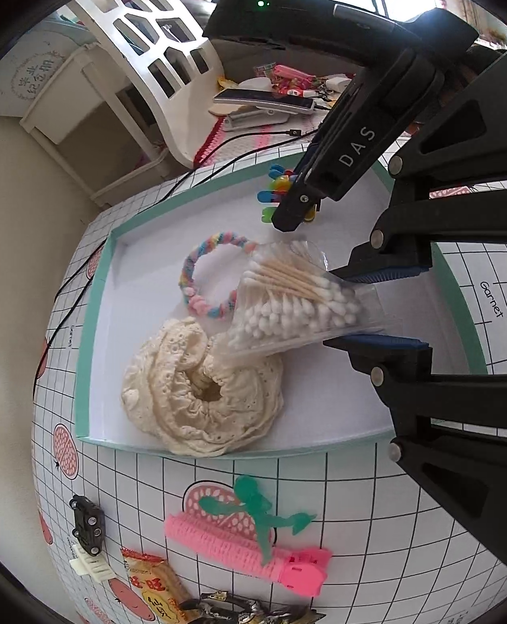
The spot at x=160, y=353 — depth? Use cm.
12.5 cm
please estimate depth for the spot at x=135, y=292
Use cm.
23.0 cm
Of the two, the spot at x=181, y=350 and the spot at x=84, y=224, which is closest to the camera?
The spot at x=181, y=350
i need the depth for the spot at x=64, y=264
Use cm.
38.8 cm
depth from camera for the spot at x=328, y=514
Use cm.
10.6 cm
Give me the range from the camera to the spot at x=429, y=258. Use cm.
6.2 cm
